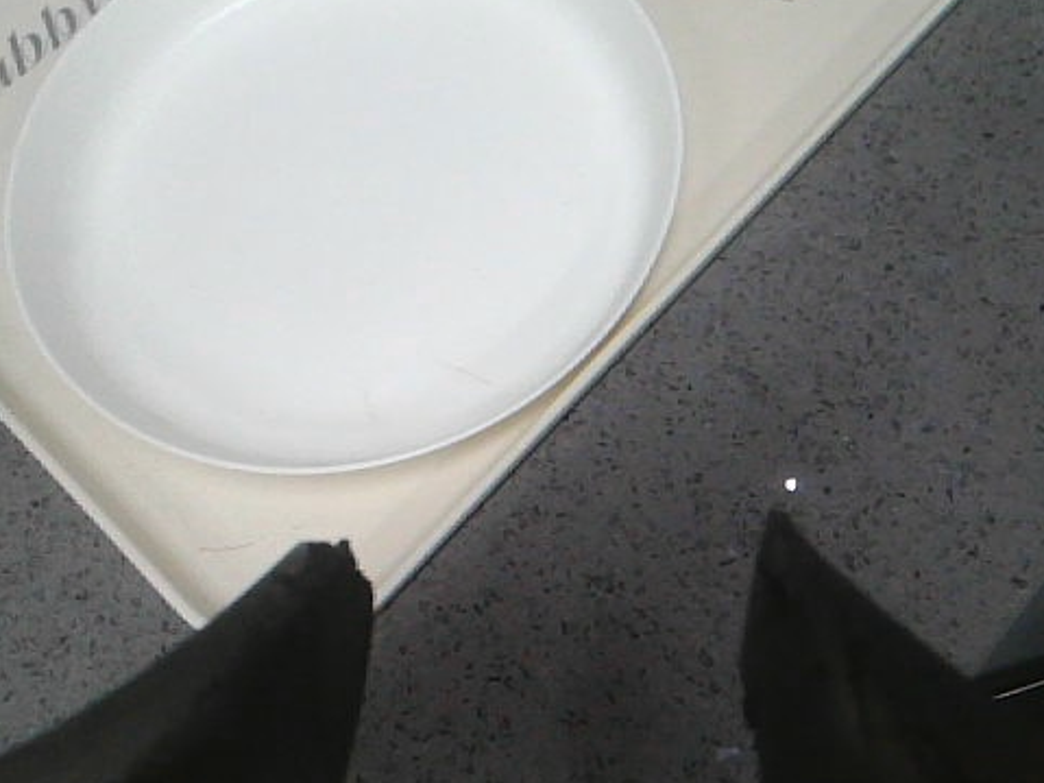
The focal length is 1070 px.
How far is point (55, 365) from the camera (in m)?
0.27
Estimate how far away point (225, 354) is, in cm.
28.8
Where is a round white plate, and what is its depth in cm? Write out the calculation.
Position in the image: (345, 179)
Opposite edges: (9, 186), (674, 186)
Apparent span = 674 - 9 = 665 px
Actual span ≈ 18.1 cm
Depth = focal length * actual span / apparent span = 1070 * 18.1 / 665 = 29.1 cm
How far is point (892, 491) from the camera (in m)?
0.26
